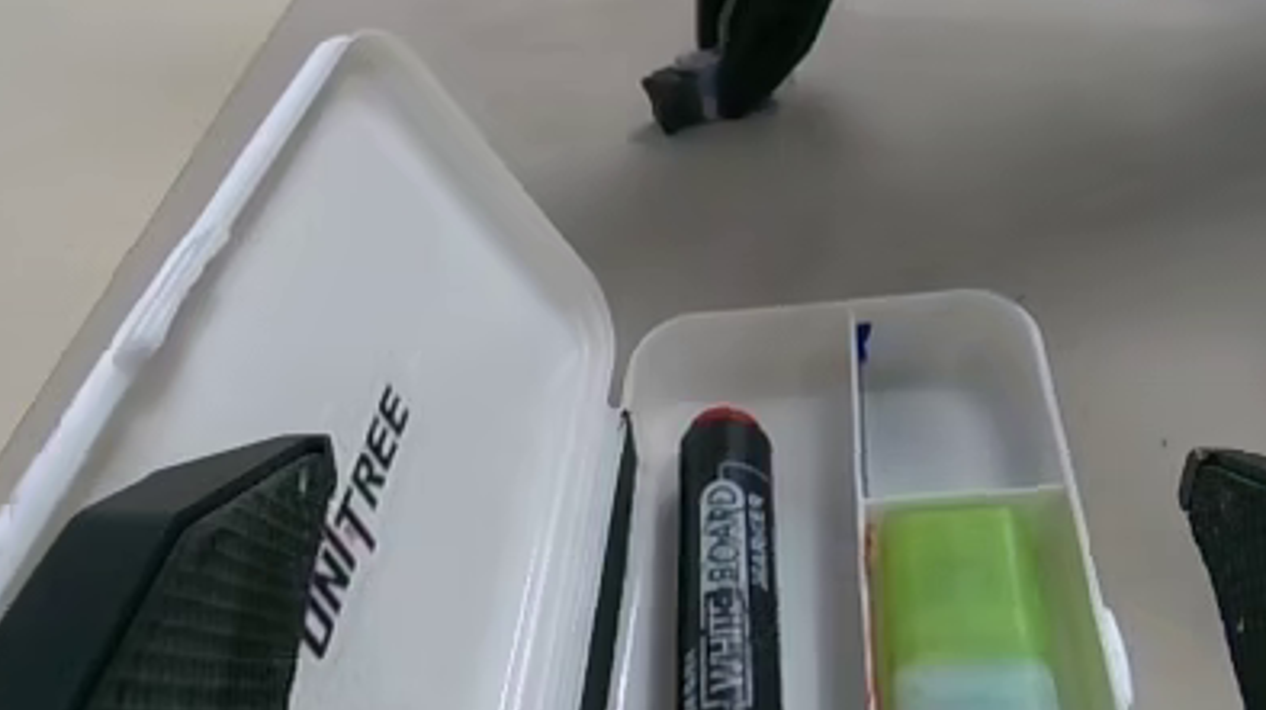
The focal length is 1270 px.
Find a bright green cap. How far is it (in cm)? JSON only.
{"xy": [952, 563], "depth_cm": 22.0}
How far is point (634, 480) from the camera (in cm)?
25.7
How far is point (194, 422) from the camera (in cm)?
14.4
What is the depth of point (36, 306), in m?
0.368
